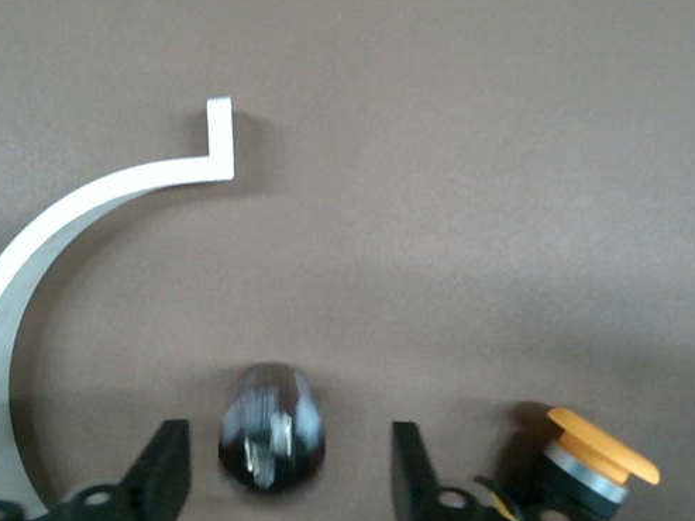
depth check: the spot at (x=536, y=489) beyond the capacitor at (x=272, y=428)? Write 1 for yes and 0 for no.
1

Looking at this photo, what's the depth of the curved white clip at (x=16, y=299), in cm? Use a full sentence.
The camera sees the curved white clip at (x=16, y=299) at a depth of 16.5 cm.

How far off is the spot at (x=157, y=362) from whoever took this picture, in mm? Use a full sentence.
The spot at (x=157, y=362) has a depth from the camera of 187 mm.

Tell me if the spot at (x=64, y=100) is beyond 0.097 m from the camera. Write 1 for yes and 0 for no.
1

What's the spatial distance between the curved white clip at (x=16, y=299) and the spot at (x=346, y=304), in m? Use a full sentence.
Going straight from the curved white clip at (x=16, y=299) to the spot at (x=346, y=304) covers 0.108 m.

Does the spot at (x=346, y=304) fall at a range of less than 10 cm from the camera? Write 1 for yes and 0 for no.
0

